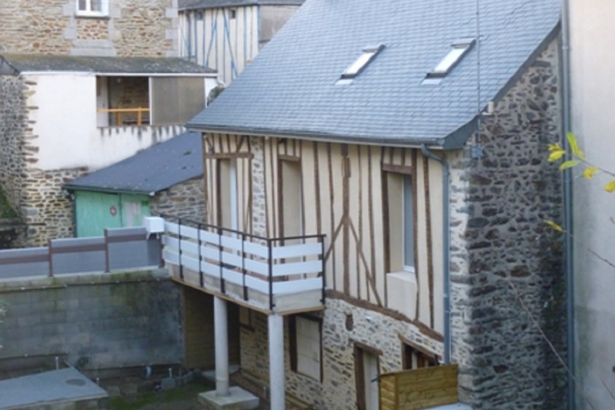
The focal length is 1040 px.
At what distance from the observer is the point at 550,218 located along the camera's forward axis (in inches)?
401

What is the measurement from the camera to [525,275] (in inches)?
396

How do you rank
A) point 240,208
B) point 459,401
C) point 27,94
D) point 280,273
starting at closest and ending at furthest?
point 459,401, point 280,273, point 240,208, point 27,94

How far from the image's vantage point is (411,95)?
10.9 metres

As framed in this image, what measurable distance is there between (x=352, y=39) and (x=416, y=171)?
3.38 meters

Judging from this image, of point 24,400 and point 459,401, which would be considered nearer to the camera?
point 459,401

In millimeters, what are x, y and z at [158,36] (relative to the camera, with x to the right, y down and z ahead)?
(-3136, -3537, 22017)

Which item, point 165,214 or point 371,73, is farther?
point 165,214

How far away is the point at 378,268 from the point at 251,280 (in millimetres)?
1765

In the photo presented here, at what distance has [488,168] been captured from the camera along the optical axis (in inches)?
385

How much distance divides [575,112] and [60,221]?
12.1m

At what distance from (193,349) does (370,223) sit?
4.79 m

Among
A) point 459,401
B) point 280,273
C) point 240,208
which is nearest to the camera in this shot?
point 459,401

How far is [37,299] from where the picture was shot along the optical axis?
13808 mm

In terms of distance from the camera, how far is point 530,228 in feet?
33.1

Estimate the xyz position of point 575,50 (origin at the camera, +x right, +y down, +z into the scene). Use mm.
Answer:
(2527, -1463, 9801)

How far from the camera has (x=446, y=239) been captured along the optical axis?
9940 millimetres

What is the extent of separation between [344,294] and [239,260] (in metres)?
1.40

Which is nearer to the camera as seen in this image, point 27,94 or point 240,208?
point 240,208

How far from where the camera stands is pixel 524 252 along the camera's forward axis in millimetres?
10054

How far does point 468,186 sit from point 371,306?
238cm

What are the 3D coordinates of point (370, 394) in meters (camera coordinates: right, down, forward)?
(0.71, 2.16, 11.87)

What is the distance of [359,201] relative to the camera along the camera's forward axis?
11.5 m
